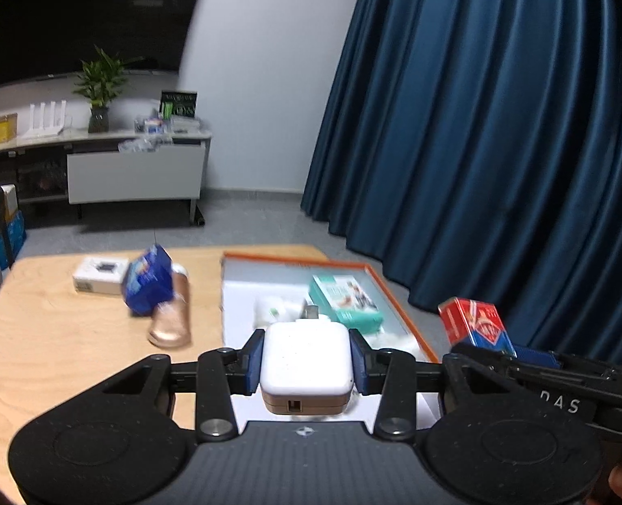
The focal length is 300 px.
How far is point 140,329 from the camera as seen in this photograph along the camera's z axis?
0.990ft

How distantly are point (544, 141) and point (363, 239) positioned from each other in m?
0.981

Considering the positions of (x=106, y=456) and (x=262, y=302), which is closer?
(x=106, y=456)

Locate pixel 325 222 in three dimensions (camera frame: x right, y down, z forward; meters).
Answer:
(0.085, -0.180, 1.830)

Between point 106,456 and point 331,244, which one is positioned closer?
point 106,456

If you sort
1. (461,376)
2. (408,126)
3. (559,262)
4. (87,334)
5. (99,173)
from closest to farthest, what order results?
(461,376), (87,334), (559,262), (99,173), (408,126)

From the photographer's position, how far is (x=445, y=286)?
111.9cm

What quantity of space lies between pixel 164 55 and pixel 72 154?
2.158 feet

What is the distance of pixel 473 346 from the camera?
15.7cm

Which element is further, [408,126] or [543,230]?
[408,126]

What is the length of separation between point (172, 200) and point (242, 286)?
1.408 meters

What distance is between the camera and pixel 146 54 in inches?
42.69

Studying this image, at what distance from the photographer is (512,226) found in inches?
34.81

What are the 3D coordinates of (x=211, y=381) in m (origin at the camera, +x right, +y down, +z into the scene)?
(-0.029, 0.037, 0.078)

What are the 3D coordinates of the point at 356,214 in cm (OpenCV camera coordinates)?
(22.9, -19.5, 152.0)

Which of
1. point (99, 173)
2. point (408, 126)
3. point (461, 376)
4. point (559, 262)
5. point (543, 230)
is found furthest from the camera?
point (408, 126)

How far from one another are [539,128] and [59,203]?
2231mm

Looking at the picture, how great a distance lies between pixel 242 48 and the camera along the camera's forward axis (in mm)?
1340

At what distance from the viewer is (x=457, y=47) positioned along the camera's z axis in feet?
3.155

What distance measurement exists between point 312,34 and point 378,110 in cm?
65.3

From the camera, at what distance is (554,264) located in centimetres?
67.6

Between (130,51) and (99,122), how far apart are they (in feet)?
1.303

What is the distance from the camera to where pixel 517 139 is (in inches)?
32.26
